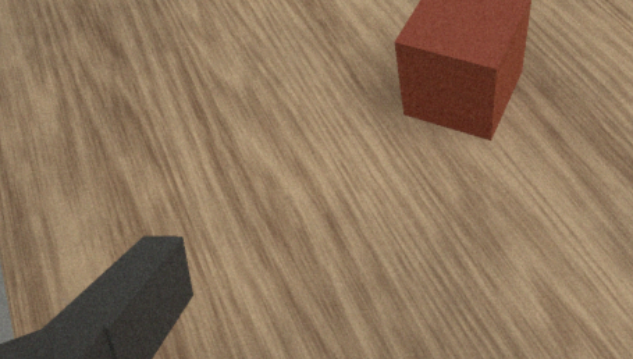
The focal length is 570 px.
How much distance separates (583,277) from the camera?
16.6cm

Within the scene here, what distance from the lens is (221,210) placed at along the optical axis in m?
0.210

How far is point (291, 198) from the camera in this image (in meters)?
0.207

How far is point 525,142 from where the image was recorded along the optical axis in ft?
0.651

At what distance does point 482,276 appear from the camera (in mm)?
174

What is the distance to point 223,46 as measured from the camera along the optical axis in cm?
25.8

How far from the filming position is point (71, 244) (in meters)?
0.215

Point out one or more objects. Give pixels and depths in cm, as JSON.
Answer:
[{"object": "block", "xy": [462, 54], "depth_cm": 17.8}]
